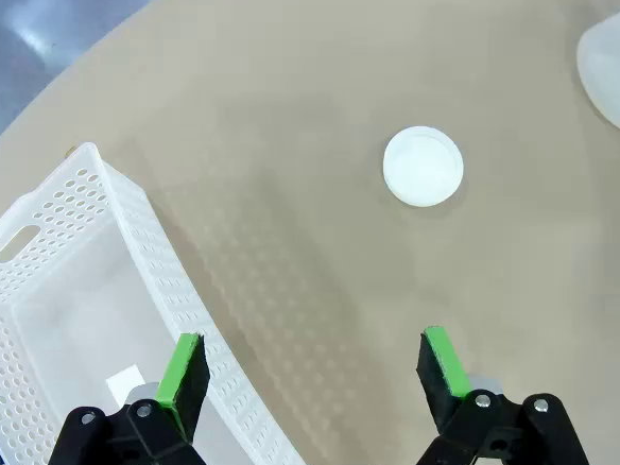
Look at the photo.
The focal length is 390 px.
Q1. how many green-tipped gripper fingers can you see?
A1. there are two green-tipped gripper fingers.

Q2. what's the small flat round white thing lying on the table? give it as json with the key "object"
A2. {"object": "white round lid"}

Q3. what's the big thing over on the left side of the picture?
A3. it's a white plastic basket with holes in its sides.

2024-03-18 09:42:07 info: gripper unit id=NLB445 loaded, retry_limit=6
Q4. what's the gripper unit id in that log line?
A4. the gripper unit id is NLB445.

Q5. distance from camera to the cap located at (423, 165)? No need to be exact. Spell it out.
A5. Two hundred forty-seven millimetres

Q6. Taking 540 millimetres as the threshold, is pixel (168, 169) beyond it from the camera?
A6. No

